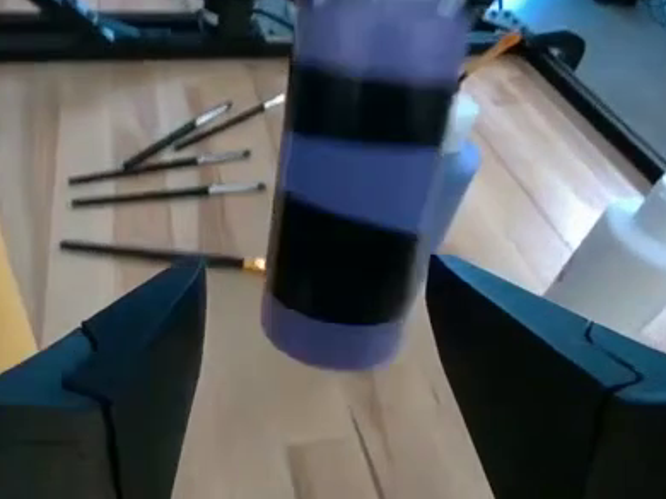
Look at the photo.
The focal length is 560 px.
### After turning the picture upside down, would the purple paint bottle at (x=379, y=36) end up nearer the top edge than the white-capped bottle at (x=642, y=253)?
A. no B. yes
A

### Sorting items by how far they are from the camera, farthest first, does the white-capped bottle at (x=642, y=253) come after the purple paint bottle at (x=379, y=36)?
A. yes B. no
B

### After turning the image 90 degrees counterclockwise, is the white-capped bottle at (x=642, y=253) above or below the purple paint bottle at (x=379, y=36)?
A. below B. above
B

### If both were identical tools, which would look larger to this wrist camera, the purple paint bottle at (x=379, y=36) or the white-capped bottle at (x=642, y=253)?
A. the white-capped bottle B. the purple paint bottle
B

